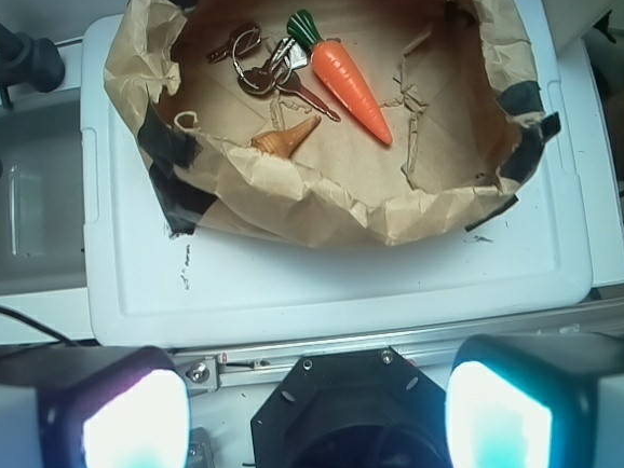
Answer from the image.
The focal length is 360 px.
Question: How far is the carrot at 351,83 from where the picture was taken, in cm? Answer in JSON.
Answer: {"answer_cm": 27.8}

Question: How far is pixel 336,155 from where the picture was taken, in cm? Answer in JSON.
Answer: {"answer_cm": 29.4}

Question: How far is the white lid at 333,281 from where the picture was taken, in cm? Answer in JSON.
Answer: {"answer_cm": 28.5}

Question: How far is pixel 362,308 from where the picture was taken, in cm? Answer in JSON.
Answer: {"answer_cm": 28.2}

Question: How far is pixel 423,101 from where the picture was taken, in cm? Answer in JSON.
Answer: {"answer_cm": 29.3}

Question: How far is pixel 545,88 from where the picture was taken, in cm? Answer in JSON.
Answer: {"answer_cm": 29.3}

